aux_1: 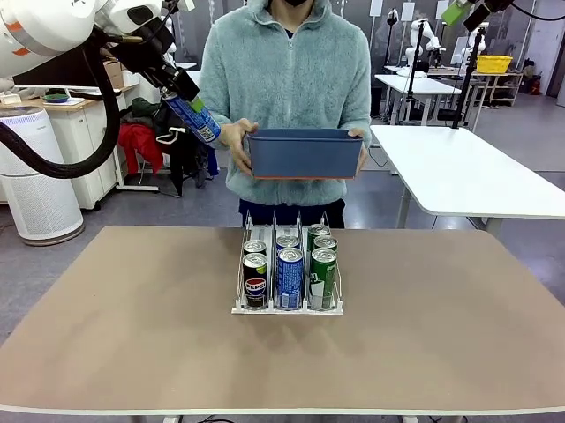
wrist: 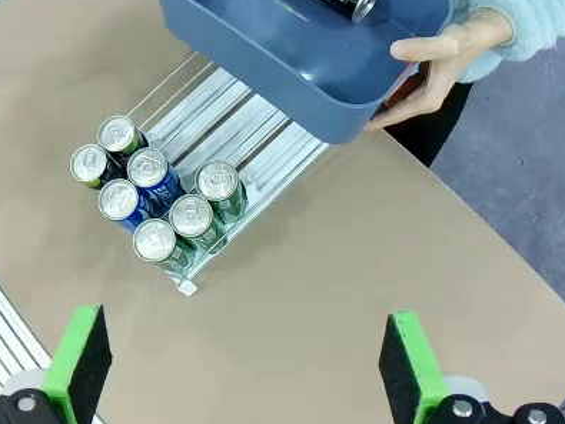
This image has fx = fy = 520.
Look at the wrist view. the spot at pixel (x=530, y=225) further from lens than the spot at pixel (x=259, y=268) Yes
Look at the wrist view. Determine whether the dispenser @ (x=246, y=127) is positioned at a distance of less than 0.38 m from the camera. No
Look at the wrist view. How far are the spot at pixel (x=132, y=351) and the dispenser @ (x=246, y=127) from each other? 0.373 m
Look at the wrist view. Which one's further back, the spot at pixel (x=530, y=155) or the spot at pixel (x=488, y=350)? The spot at pixel (x=530, y=155)
